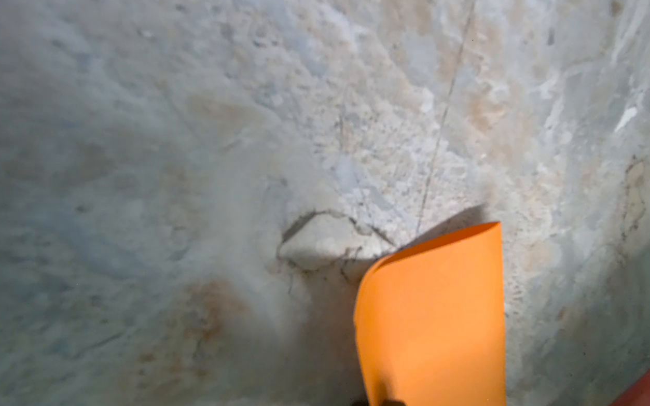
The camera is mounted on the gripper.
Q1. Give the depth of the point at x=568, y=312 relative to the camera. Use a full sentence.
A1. The depth of the point at x=568, y=312 is 5 inches.

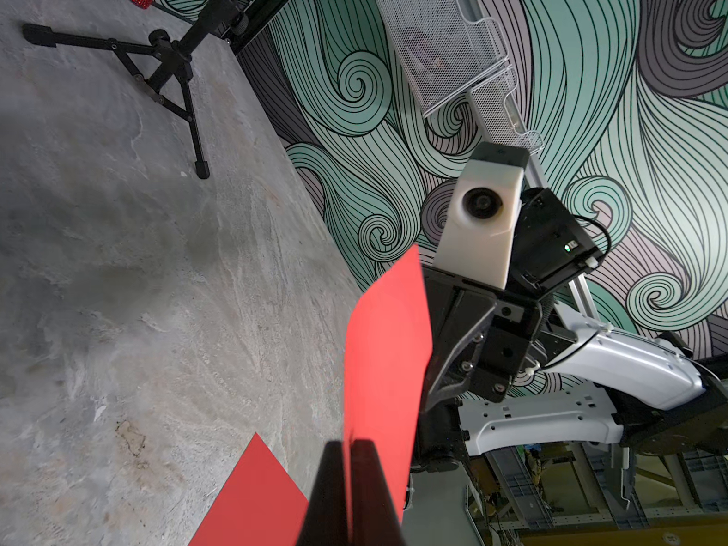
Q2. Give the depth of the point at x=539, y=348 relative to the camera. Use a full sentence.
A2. The depth of the point at x=539, y=348 is 12 inches.

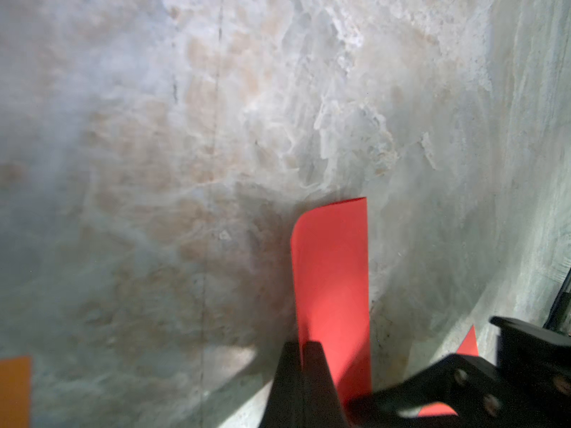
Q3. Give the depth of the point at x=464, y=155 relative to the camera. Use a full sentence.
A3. The depth of the point at x=464, y=155 is 6 inches.

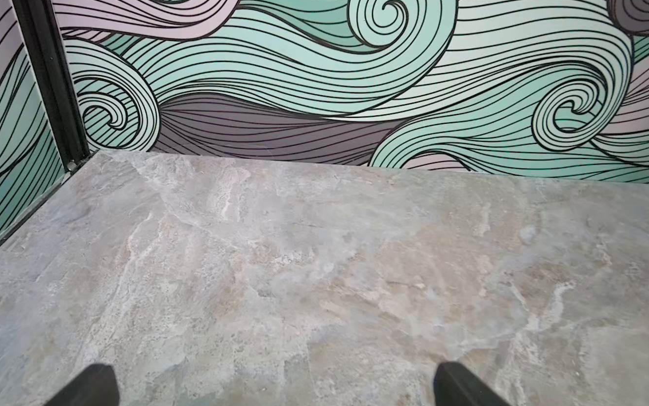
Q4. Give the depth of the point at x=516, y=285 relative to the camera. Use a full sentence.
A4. The depth of the point at x=516, y=285 is 13 inches.

